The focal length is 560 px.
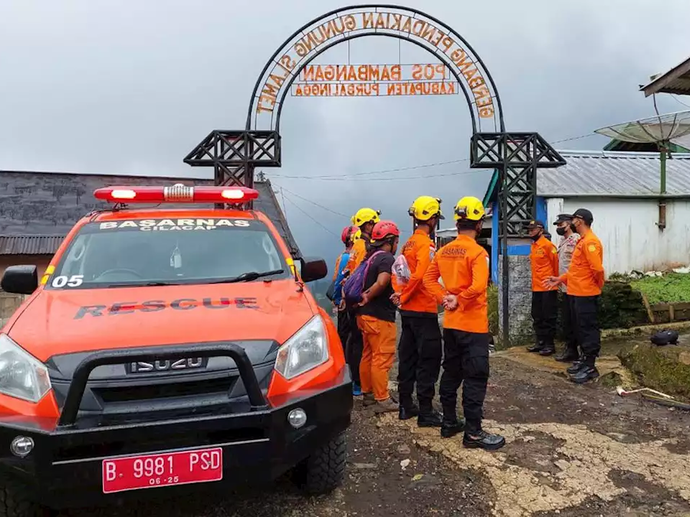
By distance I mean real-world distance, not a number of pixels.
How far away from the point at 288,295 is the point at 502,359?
205 inches

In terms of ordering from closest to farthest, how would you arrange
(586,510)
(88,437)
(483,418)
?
(88,437) < (586,510) < (483,418)

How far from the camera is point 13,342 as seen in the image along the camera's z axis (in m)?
2.92

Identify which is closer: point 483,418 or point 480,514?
point 480,514

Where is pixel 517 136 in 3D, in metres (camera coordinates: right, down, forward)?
(2.93, -2.07, 9.41)

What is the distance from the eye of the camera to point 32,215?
17.5m

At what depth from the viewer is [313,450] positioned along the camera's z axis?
2.94m

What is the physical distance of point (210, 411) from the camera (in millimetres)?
2723

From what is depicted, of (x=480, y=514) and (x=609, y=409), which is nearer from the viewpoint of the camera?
(x=480, y=514)

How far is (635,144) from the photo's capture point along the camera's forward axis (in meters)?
19.5

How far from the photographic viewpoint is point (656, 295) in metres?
10.1

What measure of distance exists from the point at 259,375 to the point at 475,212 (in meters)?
2.27

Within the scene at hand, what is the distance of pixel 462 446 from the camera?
427cm

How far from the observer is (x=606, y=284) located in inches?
371

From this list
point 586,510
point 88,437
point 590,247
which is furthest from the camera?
point 590,247

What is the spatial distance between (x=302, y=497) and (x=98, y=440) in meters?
1.42

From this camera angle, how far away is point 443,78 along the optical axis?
999 centimetres

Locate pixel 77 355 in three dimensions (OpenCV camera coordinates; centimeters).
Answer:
(-128, 47, 278)

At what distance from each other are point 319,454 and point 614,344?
21.8ft

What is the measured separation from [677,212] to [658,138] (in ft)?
6.32

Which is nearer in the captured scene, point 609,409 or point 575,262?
point 609,409

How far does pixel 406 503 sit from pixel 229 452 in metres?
1.29

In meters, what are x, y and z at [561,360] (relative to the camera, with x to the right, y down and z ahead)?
(2.97, 1.39, 7.58)
